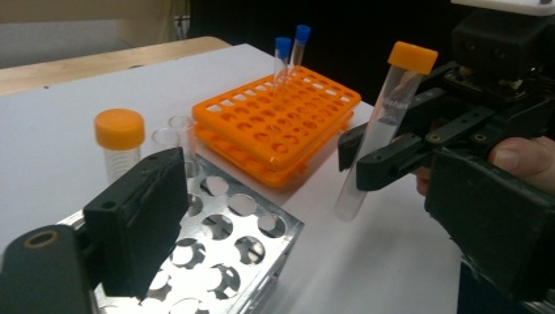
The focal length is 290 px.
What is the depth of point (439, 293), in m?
0.255
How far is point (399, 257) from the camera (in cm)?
27.7
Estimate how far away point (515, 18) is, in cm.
15.8
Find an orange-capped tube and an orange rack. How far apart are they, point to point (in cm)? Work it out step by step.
Orange-capped tube: pixel (118, 122), depth ≈ 13.0 cm
Orange rack: pixel (266, 134), depth ≈ 29.8 cm
Offset in the image plane ≈ 6.2 cm
Depth offset = 29.8 - 13.0 = 16.8 cm
Distance = sqrt(offset in the image plane^2 + depth offset^2) = sqrt(6.2^2 + 16.8^2) = 17.9 cm
